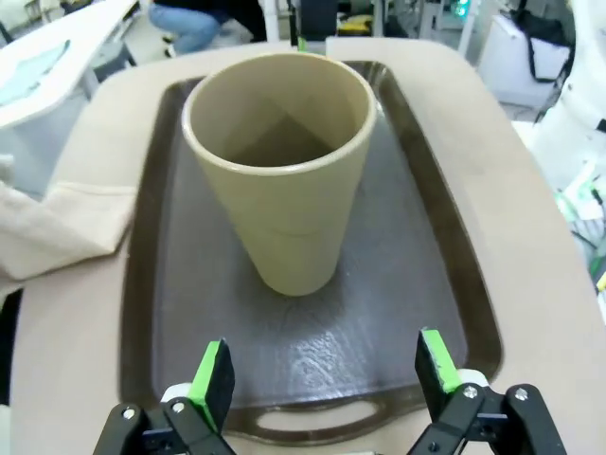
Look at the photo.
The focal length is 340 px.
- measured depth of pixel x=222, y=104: 17.1 centimeters
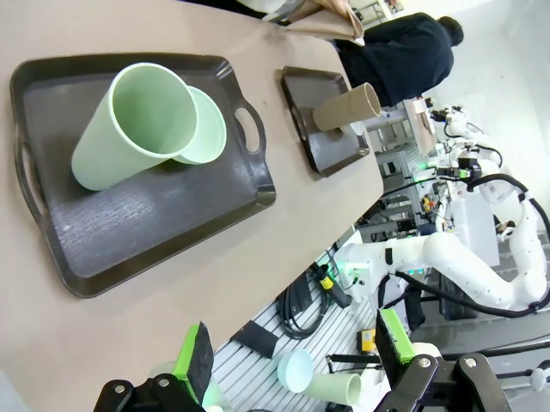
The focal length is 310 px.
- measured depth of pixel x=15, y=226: 24.9 centimeters
